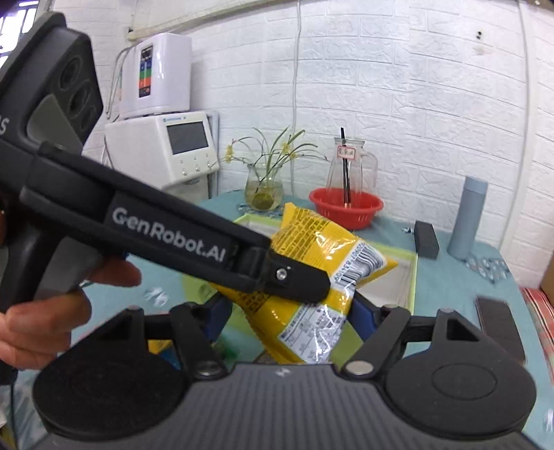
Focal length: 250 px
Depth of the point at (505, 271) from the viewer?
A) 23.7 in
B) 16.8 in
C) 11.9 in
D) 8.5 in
B

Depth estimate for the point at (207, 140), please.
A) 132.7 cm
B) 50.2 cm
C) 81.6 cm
C

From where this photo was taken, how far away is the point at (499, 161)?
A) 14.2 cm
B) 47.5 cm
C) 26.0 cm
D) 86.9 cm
B

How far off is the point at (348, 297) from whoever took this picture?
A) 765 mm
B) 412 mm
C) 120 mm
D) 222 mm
C

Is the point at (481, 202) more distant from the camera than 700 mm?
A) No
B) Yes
A

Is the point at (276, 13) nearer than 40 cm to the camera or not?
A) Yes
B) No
B

